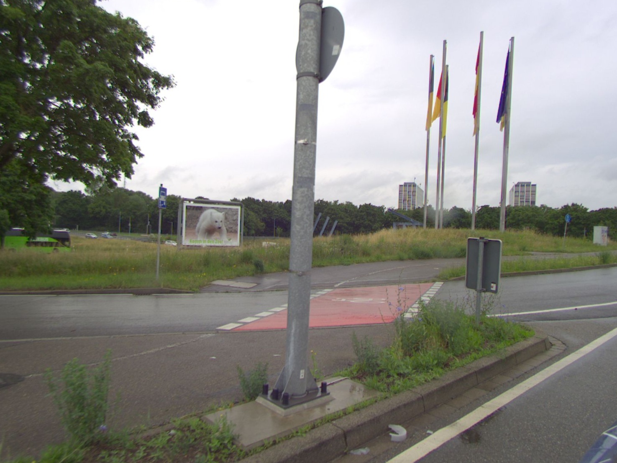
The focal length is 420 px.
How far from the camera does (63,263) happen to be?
1709 centimetres

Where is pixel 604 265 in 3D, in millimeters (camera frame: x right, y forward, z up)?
(14496, 21359, -1616)

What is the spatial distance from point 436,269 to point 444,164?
34.0 metres

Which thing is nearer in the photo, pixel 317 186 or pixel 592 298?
pixel 317 186

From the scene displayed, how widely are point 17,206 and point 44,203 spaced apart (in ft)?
13.8

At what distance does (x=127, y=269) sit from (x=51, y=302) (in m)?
4.73

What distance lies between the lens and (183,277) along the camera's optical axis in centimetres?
1278

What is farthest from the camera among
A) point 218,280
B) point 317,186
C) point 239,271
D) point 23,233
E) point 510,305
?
point 23,233

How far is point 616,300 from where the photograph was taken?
10087 mm

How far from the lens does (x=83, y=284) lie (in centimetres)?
1144

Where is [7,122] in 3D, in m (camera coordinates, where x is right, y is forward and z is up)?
(-8.63, 11.36, 3.01)

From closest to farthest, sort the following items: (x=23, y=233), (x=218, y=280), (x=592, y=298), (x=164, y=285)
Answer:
(x=592, y=298), (x=164, y=285), (x=218, y=280), (x=23, y=233)

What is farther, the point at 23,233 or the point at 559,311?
the point at 23,233

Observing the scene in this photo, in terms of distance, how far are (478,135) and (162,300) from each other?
38.6 meters

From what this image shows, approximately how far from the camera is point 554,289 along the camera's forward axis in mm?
12465

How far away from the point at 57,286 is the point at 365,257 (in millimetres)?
13732

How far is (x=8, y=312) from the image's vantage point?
25.4 ft

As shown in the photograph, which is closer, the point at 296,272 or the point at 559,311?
the point at 559,311

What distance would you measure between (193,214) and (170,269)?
37.0 metres

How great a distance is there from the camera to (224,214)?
52.7 meters

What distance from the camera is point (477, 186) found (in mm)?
41209

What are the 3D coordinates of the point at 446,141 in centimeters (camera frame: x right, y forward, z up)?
(1594, 4917, 1004)

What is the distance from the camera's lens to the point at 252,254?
57.8 feet
